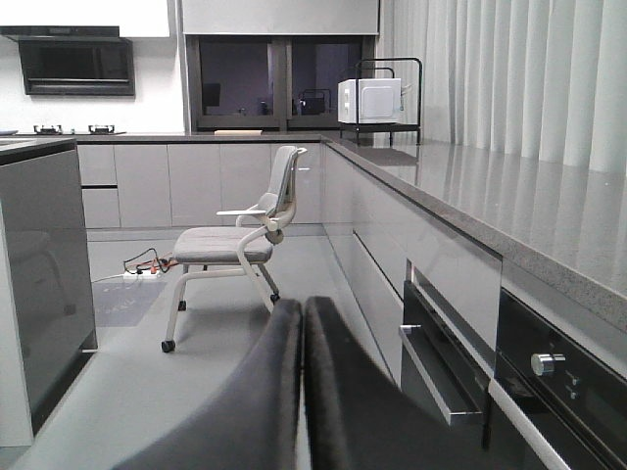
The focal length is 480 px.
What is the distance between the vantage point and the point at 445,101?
291.2 centimetres

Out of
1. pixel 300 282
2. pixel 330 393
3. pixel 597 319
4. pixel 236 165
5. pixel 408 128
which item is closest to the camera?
pixel 330 393

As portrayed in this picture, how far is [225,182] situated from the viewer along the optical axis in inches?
158.63

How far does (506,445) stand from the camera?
0.831 m

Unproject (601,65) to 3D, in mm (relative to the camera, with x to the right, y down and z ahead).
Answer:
(922, -454, 1509)

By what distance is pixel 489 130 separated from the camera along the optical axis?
93.32 inches

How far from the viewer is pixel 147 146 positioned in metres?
3.929

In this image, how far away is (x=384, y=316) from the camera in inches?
72.85

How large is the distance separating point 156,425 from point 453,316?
1079 millimetres

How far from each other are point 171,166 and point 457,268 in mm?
3285

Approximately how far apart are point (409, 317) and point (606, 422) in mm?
902

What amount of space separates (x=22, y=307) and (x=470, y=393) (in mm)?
1300

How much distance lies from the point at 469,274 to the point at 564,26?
1226 millimetres

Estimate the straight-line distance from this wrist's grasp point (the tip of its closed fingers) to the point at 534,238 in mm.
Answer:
757

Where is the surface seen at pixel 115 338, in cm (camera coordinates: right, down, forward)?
(-86.0, 58.2, 225.5)

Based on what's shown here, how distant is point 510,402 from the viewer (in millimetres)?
785

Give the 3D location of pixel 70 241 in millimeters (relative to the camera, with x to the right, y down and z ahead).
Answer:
(-892, 112, 1885)

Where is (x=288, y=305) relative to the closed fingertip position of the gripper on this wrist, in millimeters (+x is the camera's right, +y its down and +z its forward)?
(-3, -8, -6)

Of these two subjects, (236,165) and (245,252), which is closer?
(245,252)

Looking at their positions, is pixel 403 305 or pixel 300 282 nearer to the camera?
pixel 403 305

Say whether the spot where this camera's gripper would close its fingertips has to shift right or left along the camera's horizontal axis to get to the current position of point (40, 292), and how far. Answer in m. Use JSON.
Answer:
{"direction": "left", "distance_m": 0.867}

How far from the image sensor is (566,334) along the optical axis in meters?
0.655

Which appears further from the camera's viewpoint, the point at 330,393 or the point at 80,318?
the point at 80,318

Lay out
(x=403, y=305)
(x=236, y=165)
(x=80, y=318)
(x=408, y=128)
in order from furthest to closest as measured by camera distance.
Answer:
(x=236, y=165)
(x=408, y=128)
(x=80, y=318)
(x=403, y=305)

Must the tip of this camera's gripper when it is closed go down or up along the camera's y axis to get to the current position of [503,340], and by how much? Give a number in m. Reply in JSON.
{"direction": "down", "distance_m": 0.190}

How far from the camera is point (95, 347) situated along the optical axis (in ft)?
7.014

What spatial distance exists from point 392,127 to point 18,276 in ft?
6.220
